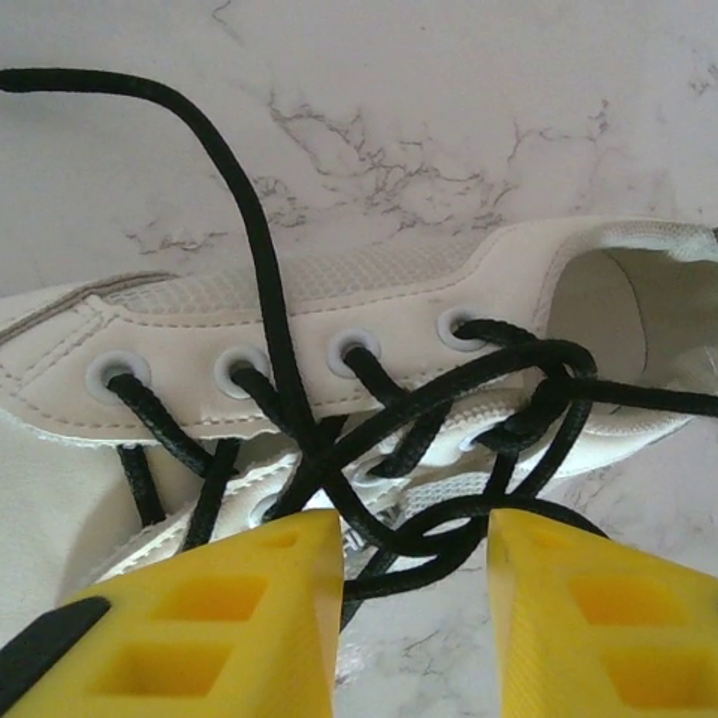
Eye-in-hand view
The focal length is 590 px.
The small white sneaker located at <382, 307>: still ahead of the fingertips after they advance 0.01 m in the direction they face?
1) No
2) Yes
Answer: 2)
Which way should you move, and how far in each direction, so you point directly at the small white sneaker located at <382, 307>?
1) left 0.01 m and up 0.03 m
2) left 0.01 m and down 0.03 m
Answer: 1)
